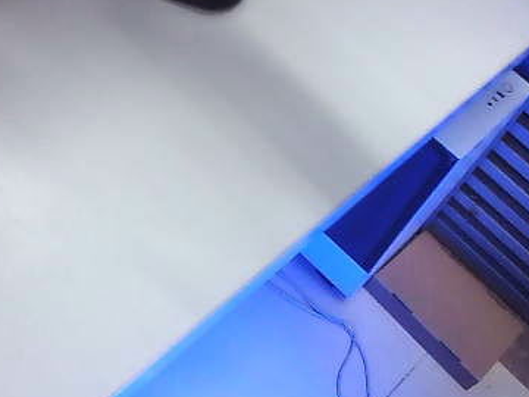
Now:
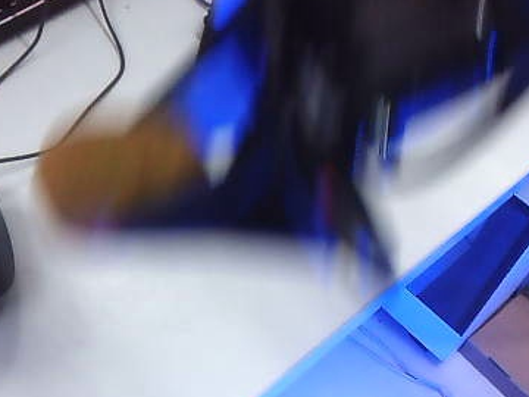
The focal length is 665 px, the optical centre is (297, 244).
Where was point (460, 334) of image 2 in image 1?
[367, 271]
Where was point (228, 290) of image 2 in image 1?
[123, 233]
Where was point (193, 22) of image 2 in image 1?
out of view
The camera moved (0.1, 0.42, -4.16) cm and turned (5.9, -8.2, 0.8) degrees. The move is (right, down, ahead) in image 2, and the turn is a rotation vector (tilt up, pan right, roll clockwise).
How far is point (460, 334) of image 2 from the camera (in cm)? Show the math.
Match in image 1: (367, 271)
Lens distortion: small
Without the rotation = (367, 271) rotated by (-5.9, 8.2, -0.8) degrees = (468, 340)
Shift in x = 468 − 460 = 8 px, too small to triangulate
Estimated depth ≈ 116.0 cm
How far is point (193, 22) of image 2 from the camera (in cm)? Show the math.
Match in image 1: out of view, so can't triangulate
Estimated depth ≈ 55.9 cm
